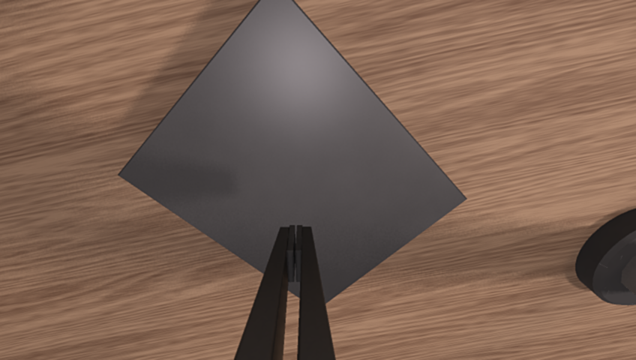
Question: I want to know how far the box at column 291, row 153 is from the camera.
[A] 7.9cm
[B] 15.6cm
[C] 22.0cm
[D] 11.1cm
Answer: [B]

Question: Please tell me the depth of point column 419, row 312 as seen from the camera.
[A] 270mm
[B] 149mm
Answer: [A]

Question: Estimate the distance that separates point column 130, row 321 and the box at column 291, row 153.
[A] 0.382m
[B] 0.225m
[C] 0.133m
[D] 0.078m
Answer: [B]

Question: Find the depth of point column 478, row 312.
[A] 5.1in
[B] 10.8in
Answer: [B]

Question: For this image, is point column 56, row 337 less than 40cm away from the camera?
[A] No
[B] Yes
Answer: [B]

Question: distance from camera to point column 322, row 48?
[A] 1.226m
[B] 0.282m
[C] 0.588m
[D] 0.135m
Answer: [D]

